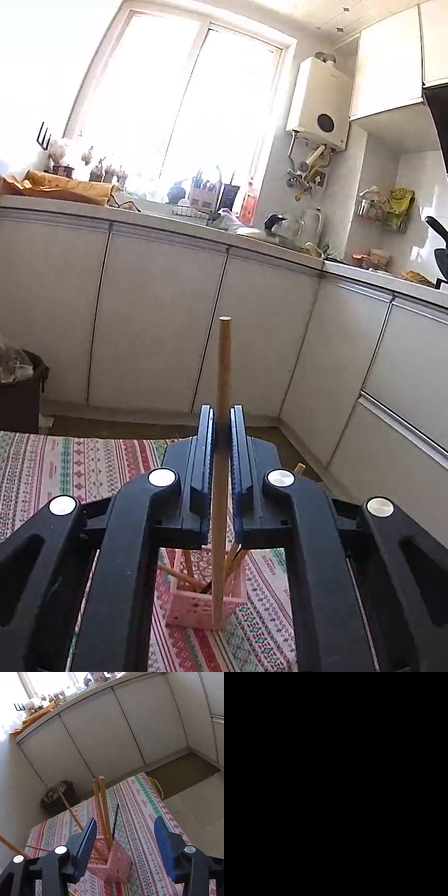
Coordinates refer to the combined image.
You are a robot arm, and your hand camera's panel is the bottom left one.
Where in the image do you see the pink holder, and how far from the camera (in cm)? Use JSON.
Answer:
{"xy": [115, 864], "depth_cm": 25.7}

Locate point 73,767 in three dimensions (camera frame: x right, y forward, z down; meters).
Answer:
(-0.291, 1.087, -0.119)

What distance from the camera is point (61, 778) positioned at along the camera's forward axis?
1.12 meters

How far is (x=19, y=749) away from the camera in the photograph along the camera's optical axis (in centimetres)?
94.7

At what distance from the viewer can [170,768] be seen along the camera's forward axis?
1084mm

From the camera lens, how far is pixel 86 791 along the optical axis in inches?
47.06

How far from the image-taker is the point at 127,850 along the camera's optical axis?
1.175 ft

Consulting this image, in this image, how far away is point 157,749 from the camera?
1079mm

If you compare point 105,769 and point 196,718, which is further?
point 105,769

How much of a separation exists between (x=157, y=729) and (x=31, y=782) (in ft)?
3.24

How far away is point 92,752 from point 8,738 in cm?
64.4

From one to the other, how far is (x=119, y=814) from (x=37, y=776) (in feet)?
2.86

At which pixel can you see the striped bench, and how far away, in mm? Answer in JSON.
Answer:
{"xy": [148, 879], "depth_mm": 266}

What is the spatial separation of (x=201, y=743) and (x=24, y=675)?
1.93 meters

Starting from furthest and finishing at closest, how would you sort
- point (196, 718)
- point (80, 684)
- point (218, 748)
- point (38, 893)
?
point (80, 684) > point (196, 718) > point (218, 748) > point (38, 893)

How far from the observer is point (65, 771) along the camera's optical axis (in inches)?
43.03

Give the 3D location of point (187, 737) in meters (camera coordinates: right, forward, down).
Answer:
(0.582, 1.024, -0.369)

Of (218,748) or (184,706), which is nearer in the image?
(218,748)

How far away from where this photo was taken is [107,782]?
1179mm
